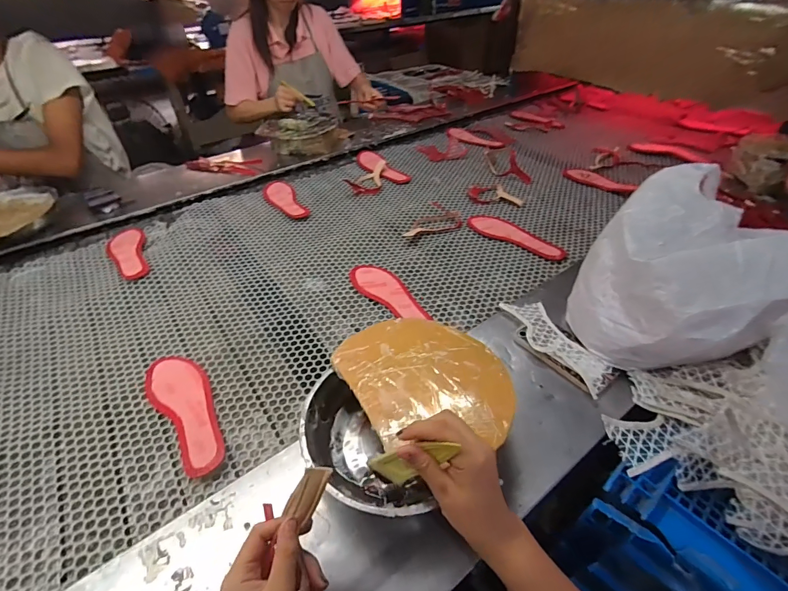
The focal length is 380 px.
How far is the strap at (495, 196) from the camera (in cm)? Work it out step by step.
Opposite edges: (467, 196), (522, 200)
Physical size ≈ 14.8 cm
Size in pixels = √((522 − 467)² + (200 − 196)²) = 55 px
Distance from the camera = focal length × physical size / size in pixels = 380 × 14.8 / 55 = 102.3 cm
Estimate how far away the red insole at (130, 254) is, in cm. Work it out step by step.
Opposite edges: (128, 229), (128, 280)
Physical size ≈ 12.0 cm
Size in pixels = 280 − 229 = 51 px
Distance from the camera = focal length × physical size / size in pixels = 380 × 12.0 / 51 = 89.4 cm
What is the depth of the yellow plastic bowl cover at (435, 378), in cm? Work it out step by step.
Opposite edges: (338, 375), (510, 375)
Physical size ≈ 22.3 cm
Size in pixels = 510 − 338 = 172 px
Distance from the camera = focal length × physical size / size in pixels = 380 × 22.3 / 172 = 49.3 cm
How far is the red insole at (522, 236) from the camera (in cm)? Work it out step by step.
Opposite edges: (468, 218), (566, 255)
Physical size ≈ 24.5 cm
Size in pixels = √((566 − 468)² + (255 − 218)²) = 105 px
Distance from the camera = focal length × physical size / size in pixels = 380 × 24.5 / 105 = 88.7 cm
